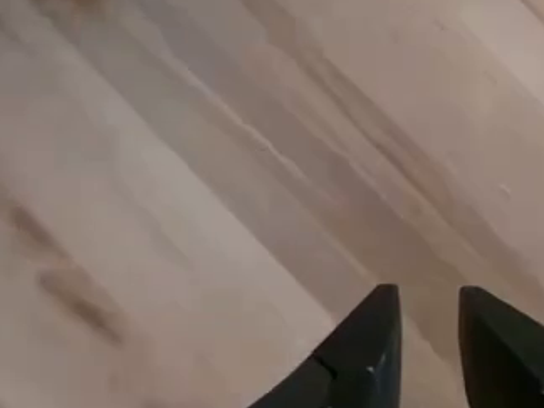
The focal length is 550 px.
Distance of pixel <326, 192> from the lens? Answer in a sentence.

The distance from the camera to pixel <326, 192> is 0.168m.

Distance of pixel <212, 62> from the lens? Answer in a sentence.

The distance from the camera to pixel <212, 62> is 0.175m.

Distance of pixel <296, 318> from the lens? Answer in a sentence.

The distance from the camera to pixel <296, 318> is 0.168m.

Distance of pixel <205, 340> from the lens? Answer in a sentence.

The distance from the camera to pixel <205, 340> is 0.174m.

Distance of pixel <26, 383> from the lens? Answer in a sentence.

The distance from the camera to pixel <26, 383> is 0.184m.

Distance of pixel <271, 143> from the lens? Answer in a sentence.

The distance from the camera to pixel <271, 143> is 0.171m.

